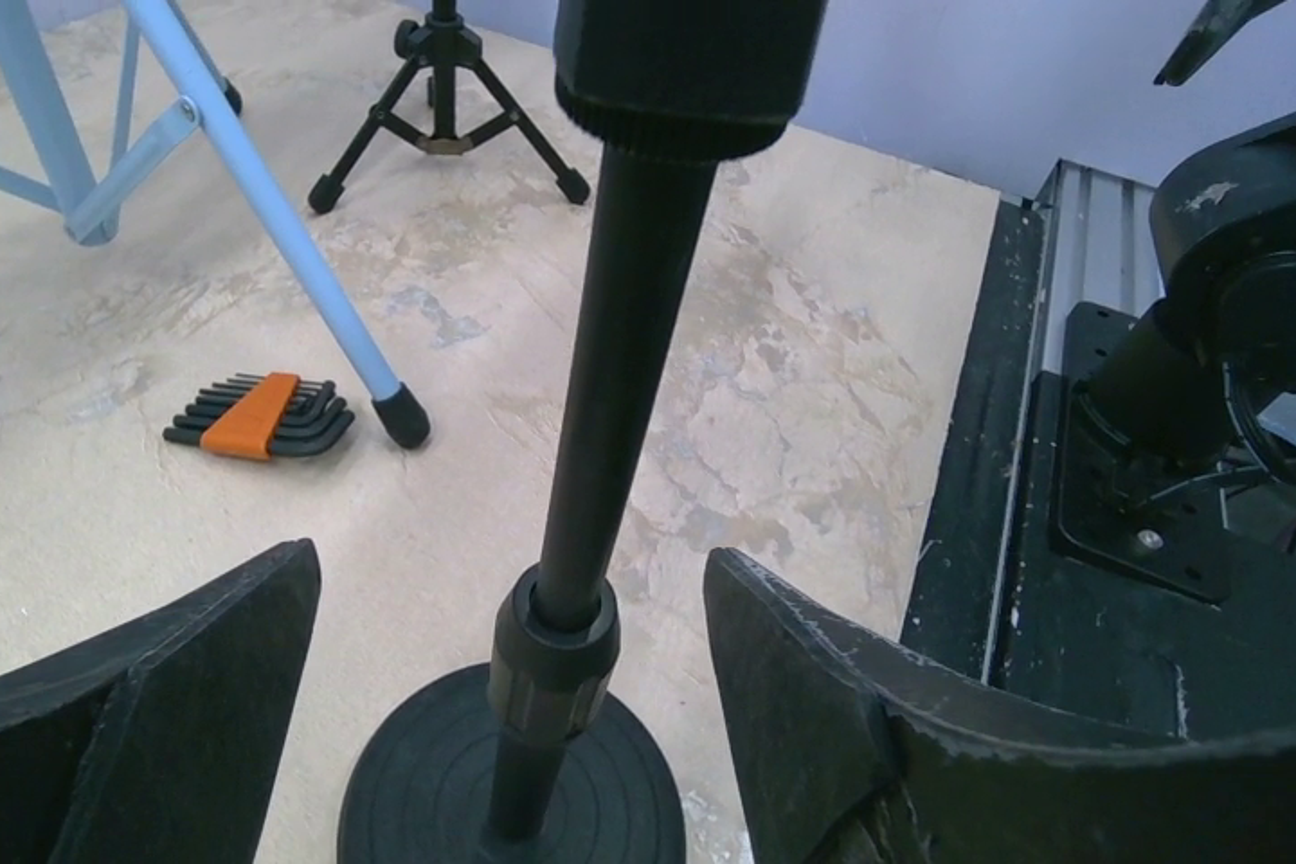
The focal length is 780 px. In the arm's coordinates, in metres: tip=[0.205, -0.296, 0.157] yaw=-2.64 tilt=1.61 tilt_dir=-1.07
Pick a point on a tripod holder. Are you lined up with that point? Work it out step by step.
Tripod holder: at (440, 45)
Where the gripper would land, going straight down: (500, 800)
Error right in the picture ≈ -0.054 m
Error up in the picture ≈ 0.386 m
Picture right, in the arm's axes = (cos(yaw), sin(yaw)) = (cos(-2.64), sin(-2.64)) = (-0.877, -0.481)
Picture up, in the arm's axes = (-sin(yaw), cos(yaw)) = (0.481, -0.877)
Move = error right × picture right + error up × picture up = -0.054 × (-0.877, -0.481) + 0.386 × (0.481, -0.877) = (0.233, -0.313) m
Target = tip + move = (0.205, -0.296) + (0.233, -0.313) = (0.438, -0.609) m
Length of the move = √(0.233² + (-0.313)²) = 0.390 m
Lined up (within 0.02 m)? 0.390 ≥ 0.02, so no
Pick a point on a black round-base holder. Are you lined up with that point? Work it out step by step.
Black round-base holder: at (418, 787)
Where the gripper would land, going straight down: (500, 800)
Error right in the picture ≈ -0.026 m
Error up in the picture ≈ 0.004 m
Picture right, in the arm's axes = (cos(yaw), sin(yaw)) = (cos(-2.64), sin(-2.64)) = (-0.877, -0.481)
Picture up, in the arm's axes = (-sin(yaw), cos(yaw)) = (0.481, -0.877)
Move = error right × picture right + error up × picture up = -0.026 × (-0.877, -0.481) + 0.004 × (0.481, -0.877) = (0.025, 0.009) m
Target = tip + move = (0.205, -0.296) + (0.025, 0.009) = (0.230, -0.287) m
Length of the move = √(0.025² + 0.009²) = 0.027 m
Lined up (within 0.02 m)? 0.027 ≥ 0.02, so no
